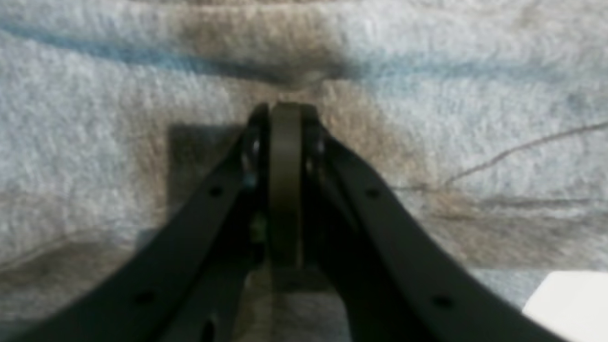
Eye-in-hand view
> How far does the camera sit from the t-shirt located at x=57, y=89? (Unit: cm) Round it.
10cm
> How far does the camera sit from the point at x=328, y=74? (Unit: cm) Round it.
10cm
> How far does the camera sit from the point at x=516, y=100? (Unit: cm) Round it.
11cm
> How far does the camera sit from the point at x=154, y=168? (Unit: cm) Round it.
11cm
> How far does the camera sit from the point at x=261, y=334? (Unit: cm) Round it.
12cm
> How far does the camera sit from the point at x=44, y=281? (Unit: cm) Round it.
11cm
